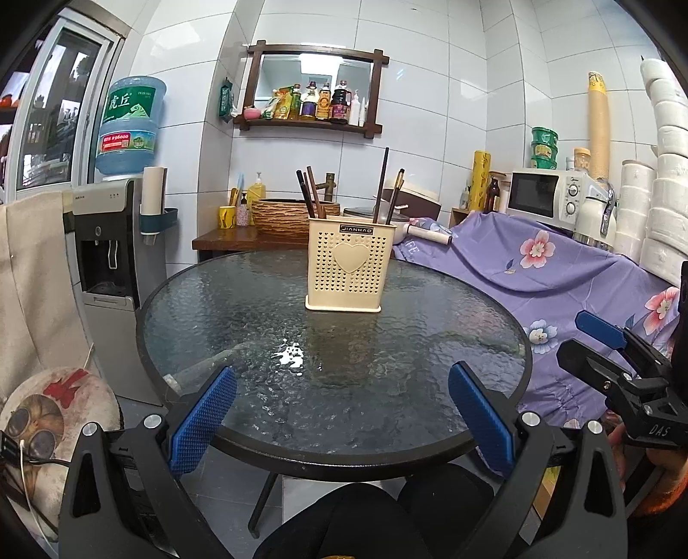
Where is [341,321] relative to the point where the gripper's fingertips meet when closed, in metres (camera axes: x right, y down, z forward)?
(-0.003, 0.018, 0.295)

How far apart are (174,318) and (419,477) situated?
478mm

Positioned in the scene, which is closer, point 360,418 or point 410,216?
point 360,418

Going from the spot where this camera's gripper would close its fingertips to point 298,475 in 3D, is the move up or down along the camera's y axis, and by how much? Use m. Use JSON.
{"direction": "down", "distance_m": 0.123}

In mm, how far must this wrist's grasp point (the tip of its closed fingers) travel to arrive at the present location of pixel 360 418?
142

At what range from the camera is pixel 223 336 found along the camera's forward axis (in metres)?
0.344

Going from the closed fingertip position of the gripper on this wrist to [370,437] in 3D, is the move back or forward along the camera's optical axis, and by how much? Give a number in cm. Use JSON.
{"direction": "forward", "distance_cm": 8.4}

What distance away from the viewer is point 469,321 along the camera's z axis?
47.0 cm

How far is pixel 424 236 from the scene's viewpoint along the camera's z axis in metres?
0.985

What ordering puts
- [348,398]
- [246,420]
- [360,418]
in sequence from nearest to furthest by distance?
[246,420]
[360,418]
[348,398]

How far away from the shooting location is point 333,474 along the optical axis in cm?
18.0

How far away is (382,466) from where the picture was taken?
183 millimetres

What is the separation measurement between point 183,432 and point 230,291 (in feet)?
1.509

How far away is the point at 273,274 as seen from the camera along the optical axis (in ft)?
2.009

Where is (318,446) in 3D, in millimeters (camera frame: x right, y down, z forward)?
(-21, 137, 200)

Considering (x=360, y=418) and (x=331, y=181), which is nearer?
(x=360, y=418)

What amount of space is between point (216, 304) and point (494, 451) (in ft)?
1.517

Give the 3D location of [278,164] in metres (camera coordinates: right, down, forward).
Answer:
(-0.340, -0.659, 1.251)

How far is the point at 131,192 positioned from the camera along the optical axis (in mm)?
614

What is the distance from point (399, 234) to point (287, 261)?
49.8 centimetres

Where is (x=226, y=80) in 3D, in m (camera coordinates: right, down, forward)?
(-0.526, -0.940, 0.818)

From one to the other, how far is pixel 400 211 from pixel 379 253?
2.419 feet

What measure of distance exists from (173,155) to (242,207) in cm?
43.9

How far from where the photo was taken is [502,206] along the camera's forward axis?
110.8 centimetres

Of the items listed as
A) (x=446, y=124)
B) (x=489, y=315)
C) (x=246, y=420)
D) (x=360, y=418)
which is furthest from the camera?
(x=446, y=124)

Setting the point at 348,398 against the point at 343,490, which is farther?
the point at 343,490

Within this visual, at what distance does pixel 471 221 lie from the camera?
119.1 centimetres
